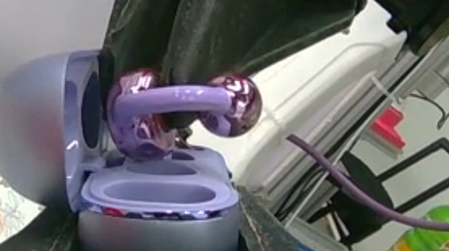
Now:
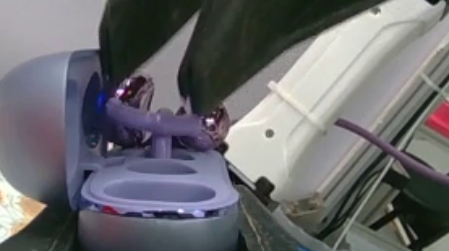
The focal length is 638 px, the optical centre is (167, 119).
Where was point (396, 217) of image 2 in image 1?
[328, 213]
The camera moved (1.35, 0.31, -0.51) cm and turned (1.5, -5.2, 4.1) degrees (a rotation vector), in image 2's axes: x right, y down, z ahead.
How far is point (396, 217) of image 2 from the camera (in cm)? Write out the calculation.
Same point in image 1: (328, 213)
Lens distortion: small
Corrected for the turn = (328, 213) rotated by (-1.5, 5.2, -4.1) degrees = (399, 219)
Shift in x = 399 − 396 = 3 px, too small to triangulate
Estimated depth ≈ 193.9 cm
